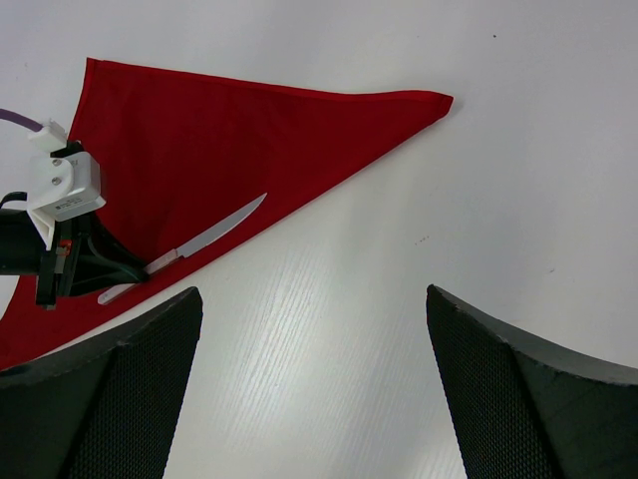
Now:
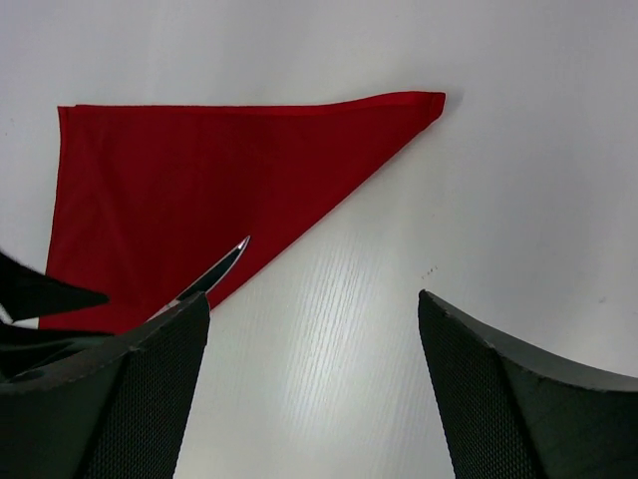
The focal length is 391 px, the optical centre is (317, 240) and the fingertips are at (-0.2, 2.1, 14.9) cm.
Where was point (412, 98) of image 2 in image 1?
[428, 96]
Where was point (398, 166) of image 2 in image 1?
[406, 151]
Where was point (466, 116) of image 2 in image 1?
[466, 119]
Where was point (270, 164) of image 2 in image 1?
[290, 137]
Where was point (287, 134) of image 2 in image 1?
[311, 113]
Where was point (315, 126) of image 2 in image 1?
[338, 109]
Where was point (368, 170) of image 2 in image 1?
[380, 151]
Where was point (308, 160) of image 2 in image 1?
[327, 137]
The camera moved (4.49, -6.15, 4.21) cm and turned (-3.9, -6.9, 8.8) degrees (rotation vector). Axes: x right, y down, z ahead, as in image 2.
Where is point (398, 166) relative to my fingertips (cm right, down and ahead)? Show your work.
In image 1: (406, 151)
Lens distortion: small
Without the rotation = (406, 151) rotated by (3.9, 6.9, -8.8) degrees = (441, 102)
Shift in y = 102 - 166 = -64 px
Pixels from centre = 102 - 240 = -138 px
Depth = (focal length * move down - pixels from centre * move ahead) / shift = (391 * (-6.15) - (-138) * 4.21) / (-64) = (-2404.65 - (-580.98)) / (-64) = -1823.67 / (-64) = 28.5 cm
Right of the camera = (x - centre x) * depth / focal length = (398 - 317) * 28.5 / 391 = 5.9 cm
Down from the camera = (y - centre y) * depth / focal length = (166 - 240) * 28.5 / 391 = -5.4 cm
Offset = (right, down, depth) - fingertips = (5.9, -5.4, 28.5) - (-0.2, 2.1, 14.9) = (6.1, -7.5, 13.6) cm
Would the fingertips close on that exact spot? no
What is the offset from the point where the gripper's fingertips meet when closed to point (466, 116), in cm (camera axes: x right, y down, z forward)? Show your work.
In image 1: (466, 119)
Lens distortion: small
Without the rotation = (466, 119) rotated by (3.9, 6.9, -8.8) degrees = (503, 55)
Shift in y = 55 - 116 = -61 px
Pixels from centre = 55 - 240 = -185 px
Depth = (focal length * move down - pixels from centre * move ahead) / shift = (391 * (-6.15) - (-185) * 4.21) / (-61) = (-2404.65 - (-778.85)) / (-61) = -1625.8 / (-61) = 26.7 cm
Right of the camera = (x - centre x) * depth / focal length = (466 - 317) * 26.7 / 391 = 10.2 cm
Down from the camera = (y - centre y) * depth / focal length = (116 - 240) * 26.7 / 391 = -8.5 cm
Offset = (right, down, depth) - fingertips = (10.2, -8.5, 26.7) - (-0.2, 2.1, 14.9) = (10.4, -10.6, 11.8) cm
Would the fingertips close on that exact spot? no
